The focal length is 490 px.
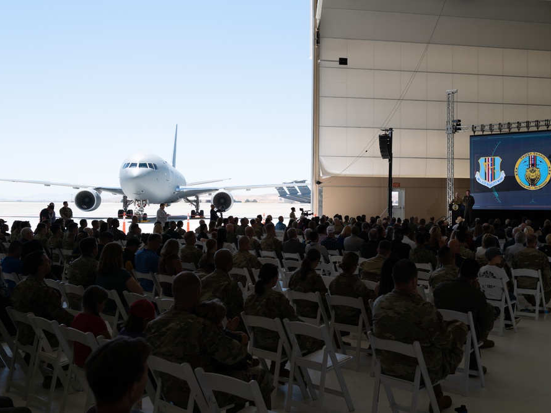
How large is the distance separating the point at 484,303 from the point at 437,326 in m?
1.18

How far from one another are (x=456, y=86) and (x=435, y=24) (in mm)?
2972

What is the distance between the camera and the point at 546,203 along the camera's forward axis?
17.4 m

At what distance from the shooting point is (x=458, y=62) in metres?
22.5

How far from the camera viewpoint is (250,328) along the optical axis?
12.6ft

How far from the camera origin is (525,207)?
1791 cm

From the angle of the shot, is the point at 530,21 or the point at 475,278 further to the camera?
the point at 530,21

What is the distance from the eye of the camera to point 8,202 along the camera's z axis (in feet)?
256

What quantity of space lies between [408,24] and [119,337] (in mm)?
23146

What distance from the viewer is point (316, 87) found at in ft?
71.0

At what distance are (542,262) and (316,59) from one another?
16879 mm

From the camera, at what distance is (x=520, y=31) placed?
22842 mm

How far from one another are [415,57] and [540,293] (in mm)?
17870

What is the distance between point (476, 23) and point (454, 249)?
20.1 metres

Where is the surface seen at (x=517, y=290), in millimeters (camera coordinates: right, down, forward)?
(3229, 1115, 6471)

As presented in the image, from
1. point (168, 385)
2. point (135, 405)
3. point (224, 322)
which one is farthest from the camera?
point (224, 322)

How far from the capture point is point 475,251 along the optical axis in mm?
7993

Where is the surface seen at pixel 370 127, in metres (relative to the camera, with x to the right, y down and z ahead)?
(4.30, -3.57, 22.12)

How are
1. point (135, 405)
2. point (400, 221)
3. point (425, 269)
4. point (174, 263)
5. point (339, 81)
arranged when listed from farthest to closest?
1. point (339, 81)
2. point (400, 221)
3. point (425, 269)
4. point (174, 263)
5. point (135, 405)

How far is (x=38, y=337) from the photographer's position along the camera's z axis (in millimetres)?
3690

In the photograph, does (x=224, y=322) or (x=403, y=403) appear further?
(x=224, y=322)

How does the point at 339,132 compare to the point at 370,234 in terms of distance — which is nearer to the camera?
the point at 370,234

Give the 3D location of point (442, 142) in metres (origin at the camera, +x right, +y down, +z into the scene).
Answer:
(7.81, -3.02, 22.81)
